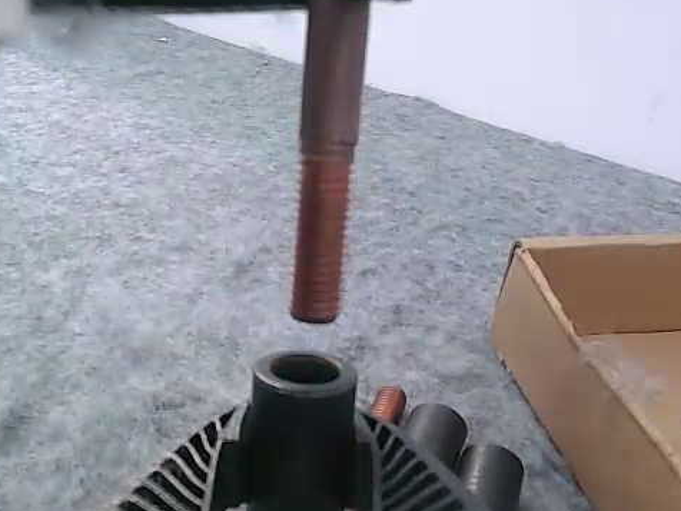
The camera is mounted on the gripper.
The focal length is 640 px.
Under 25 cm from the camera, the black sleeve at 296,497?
yes

